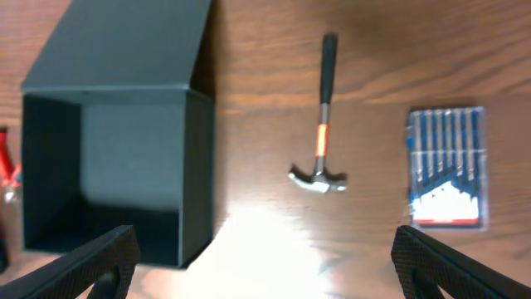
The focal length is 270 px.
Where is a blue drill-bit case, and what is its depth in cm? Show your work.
Position in the image: (449, 199)
Edges: (445, 108), (449, 228)
Size in the image = √((449 - 445)² + (228 - 108)²) = 120 px
True size ≈ 13.1 cm
Distance = focal length · true size / size in the image = 270 · 13.1 / 120 = 29.5 cm
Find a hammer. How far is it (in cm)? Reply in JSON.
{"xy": [321, 182], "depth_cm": 31.8}
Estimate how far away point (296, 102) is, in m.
0.326
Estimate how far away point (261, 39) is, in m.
0.332
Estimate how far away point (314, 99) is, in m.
0.322
